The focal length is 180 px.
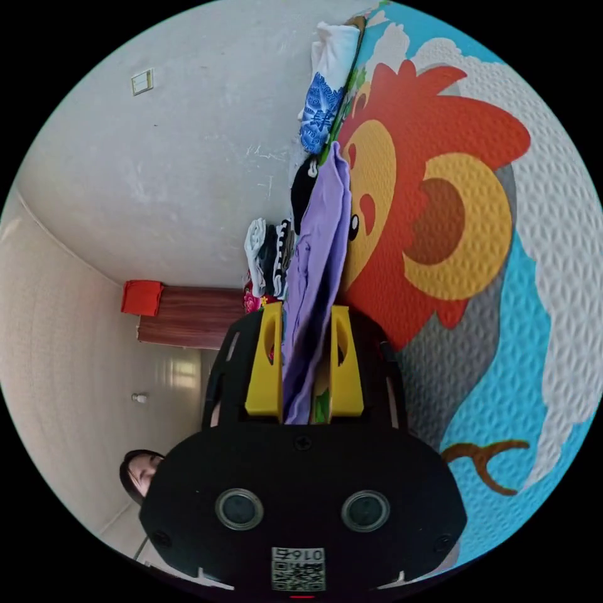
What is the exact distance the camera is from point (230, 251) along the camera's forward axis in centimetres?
130.6

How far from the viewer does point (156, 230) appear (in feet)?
3.091

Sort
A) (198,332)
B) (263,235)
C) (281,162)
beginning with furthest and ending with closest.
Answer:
(198,332), (263,235), (281,162)

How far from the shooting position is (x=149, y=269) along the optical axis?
143.7 cm

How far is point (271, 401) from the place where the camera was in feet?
0.203

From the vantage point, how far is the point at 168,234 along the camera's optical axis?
40.13 inches

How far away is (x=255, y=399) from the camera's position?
0.203 feet

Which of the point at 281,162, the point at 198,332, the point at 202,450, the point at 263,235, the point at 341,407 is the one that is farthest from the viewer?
the point at 198,332

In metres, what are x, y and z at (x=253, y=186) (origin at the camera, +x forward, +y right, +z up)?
(0.781, -0.264, 0.625)

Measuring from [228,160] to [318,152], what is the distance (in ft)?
1.777

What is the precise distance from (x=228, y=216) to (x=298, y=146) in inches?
27.16

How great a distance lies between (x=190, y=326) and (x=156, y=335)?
0.516 m

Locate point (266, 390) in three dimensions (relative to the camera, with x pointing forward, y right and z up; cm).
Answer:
(6.5, -1.5, -3.4)

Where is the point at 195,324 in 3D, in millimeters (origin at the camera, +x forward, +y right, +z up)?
(1782, -1236, -208)

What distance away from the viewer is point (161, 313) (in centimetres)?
173.7

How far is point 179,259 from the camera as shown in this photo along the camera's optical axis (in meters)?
1.348

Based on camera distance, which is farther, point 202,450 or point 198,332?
point 198,332

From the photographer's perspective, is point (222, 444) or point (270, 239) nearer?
point (222, 444)

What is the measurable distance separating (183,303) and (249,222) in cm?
143.4

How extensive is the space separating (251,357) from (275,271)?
836mm

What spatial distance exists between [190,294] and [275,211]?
5.092 feet

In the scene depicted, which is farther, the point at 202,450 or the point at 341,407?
the point at 341,407

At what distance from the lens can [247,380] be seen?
68 millimetres
